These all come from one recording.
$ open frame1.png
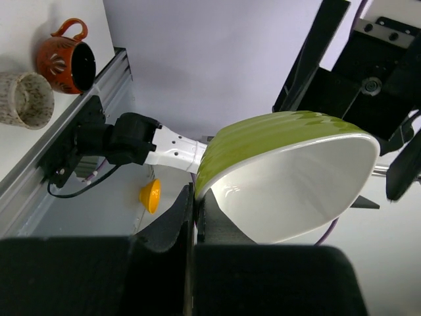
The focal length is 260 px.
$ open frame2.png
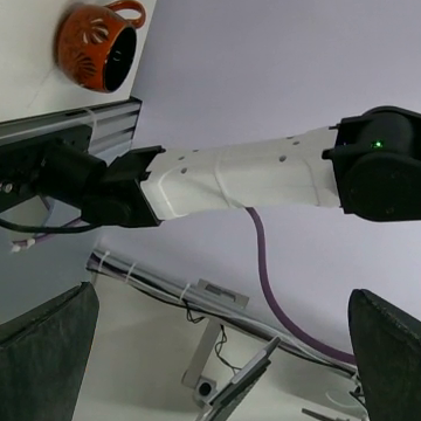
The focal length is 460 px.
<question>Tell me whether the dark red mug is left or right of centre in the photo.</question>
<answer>left</answer>
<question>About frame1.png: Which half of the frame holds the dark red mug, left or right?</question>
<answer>left</answer>
